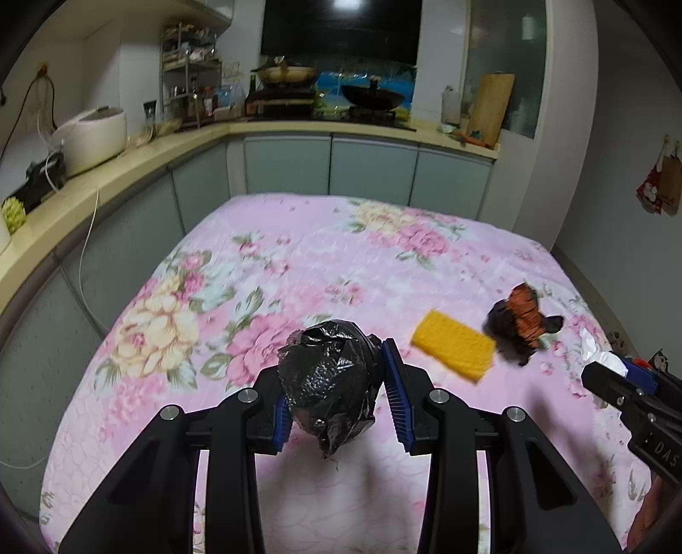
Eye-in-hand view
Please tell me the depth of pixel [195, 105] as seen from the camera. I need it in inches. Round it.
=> 33 inches.
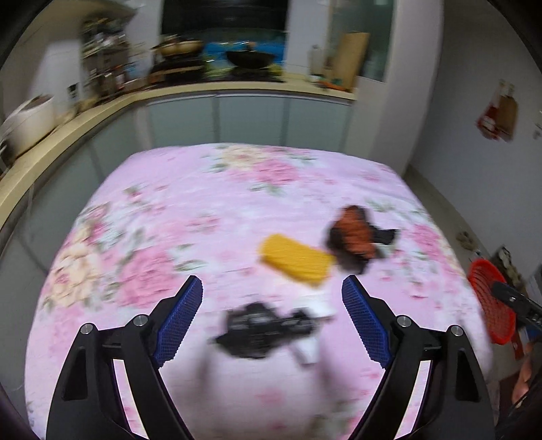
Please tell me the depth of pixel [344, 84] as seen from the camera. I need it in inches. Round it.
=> 37 inches.
